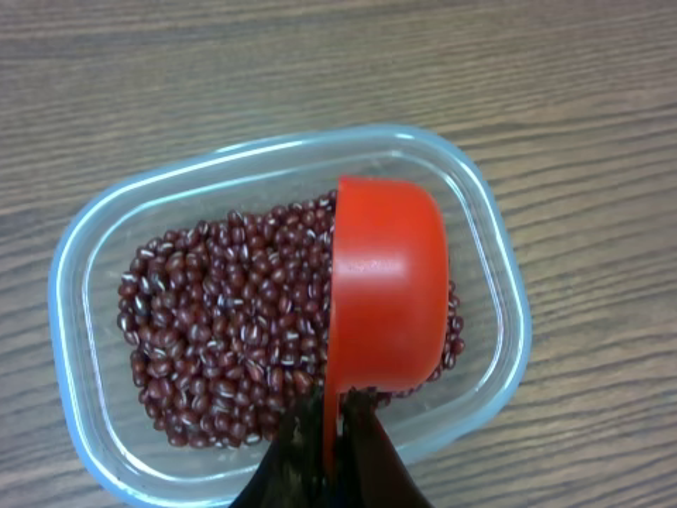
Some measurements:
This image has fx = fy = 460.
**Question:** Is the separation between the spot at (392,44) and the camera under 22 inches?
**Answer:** Yep.

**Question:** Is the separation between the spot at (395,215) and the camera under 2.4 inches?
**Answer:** Nope.

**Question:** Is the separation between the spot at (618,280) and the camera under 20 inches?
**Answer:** Yep.

